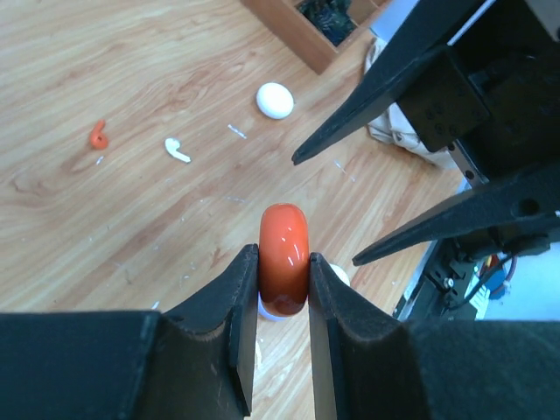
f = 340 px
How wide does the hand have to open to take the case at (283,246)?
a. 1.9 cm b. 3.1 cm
a
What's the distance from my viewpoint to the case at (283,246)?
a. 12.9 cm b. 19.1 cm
a
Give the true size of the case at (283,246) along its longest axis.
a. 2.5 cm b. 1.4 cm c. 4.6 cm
c
